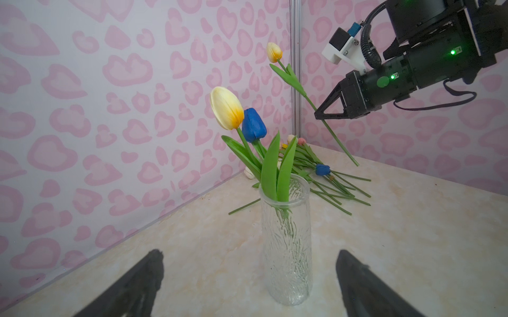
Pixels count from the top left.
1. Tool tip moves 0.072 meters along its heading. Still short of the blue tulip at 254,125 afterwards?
Yep.
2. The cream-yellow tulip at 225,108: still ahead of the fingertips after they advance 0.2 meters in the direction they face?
Nope.
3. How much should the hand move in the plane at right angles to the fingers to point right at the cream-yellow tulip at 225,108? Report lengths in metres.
Left by 0.020 meters, up by 0.048 meters.
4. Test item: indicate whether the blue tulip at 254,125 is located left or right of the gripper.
Right.
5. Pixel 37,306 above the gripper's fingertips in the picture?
Nope.
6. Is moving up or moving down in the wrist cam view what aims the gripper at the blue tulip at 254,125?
Up.
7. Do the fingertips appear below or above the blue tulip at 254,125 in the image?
Below.
